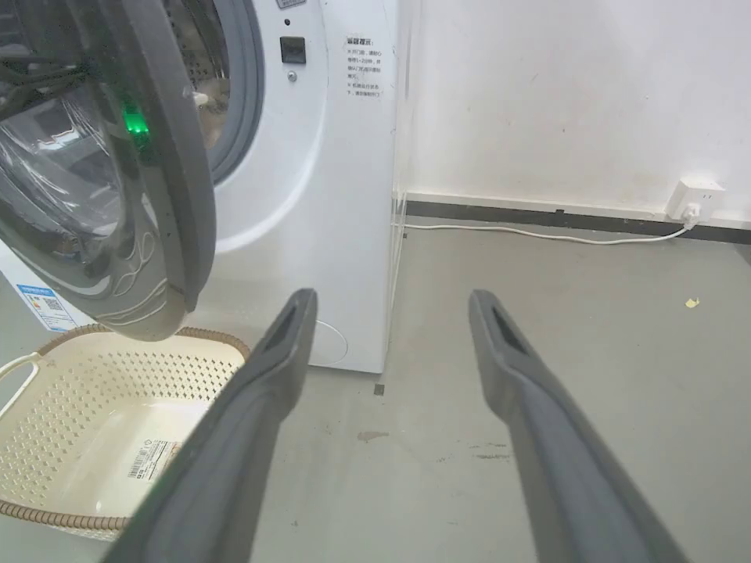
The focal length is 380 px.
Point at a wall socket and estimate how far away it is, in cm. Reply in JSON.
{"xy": [702, 192], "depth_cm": 87.9}
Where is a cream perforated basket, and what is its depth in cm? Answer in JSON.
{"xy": [59, 467], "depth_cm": 50.2}
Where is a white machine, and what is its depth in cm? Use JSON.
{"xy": [249, 91], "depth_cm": 37.6}
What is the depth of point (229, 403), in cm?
7.5
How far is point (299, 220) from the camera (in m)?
0.445
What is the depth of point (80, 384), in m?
0.540
